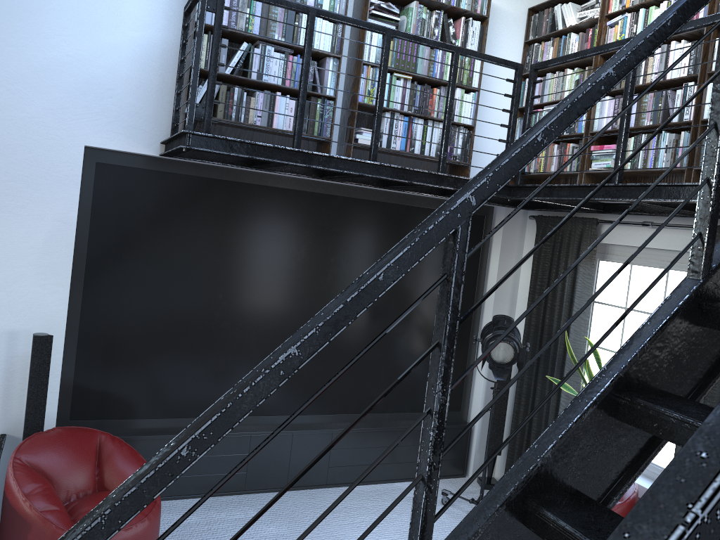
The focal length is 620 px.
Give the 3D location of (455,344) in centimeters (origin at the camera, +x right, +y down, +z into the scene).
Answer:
(14, 15, 94)

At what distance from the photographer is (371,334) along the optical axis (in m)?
5.14

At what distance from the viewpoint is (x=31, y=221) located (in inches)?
155

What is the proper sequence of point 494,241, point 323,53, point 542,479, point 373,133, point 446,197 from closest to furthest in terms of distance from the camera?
point 542,479
point 373,133
point 323,53
point 446,197
point 494,241

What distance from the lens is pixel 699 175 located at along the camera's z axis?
3806 mm

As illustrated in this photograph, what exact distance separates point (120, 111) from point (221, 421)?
3748mm

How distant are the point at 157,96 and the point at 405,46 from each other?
181 centimetres

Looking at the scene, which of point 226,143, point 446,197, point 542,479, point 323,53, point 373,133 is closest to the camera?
point 542,479

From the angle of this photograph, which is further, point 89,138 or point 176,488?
point 176,488

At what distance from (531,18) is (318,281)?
2.92 metres

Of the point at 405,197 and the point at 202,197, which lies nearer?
the point at 202,197

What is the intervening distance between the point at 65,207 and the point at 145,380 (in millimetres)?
1316

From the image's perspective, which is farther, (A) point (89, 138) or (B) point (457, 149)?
(B) point (457, 149)

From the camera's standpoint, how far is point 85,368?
4.24 metres

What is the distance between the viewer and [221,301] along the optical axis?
15.1ft

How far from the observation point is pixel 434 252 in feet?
17.5

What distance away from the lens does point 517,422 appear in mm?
5283

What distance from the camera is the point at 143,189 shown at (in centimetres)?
431

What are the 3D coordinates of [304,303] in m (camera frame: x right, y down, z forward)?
(-0.44, 0.46, 4.87)

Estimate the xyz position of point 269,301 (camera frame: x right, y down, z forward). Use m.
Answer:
(-0.69, 0.43, 4.75)

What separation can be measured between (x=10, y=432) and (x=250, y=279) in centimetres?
184

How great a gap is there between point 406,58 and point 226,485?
11.3 feet

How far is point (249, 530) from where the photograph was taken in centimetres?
418
